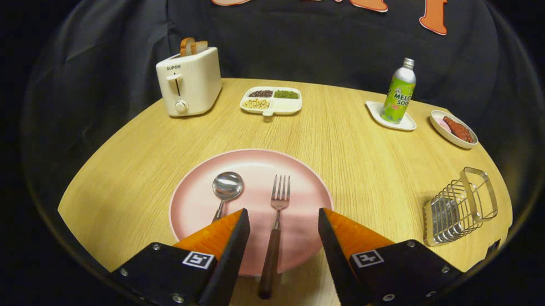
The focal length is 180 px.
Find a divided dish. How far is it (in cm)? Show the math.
Pixel: (272, 100)
Endpoints: (240, 101), (302, 101)
Span in pixels = 302 - 240 = 62 px
True span ≈ 16.6 cm
Distance = focal length * true span / span in pixels = 180 * 16.6 / 62 = 48.2 cm
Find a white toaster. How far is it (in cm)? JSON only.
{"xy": [189, 81], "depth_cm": 35.6}
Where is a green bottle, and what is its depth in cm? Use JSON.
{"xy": [399, 92], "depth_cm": 37.0}
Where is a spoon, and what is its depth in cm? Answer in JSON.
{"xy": [225, 190], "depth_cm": 22.9}
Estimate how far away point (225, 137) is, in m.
0.357
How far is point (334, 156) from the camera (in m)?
0.322
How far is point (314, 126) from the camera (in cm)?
40.6
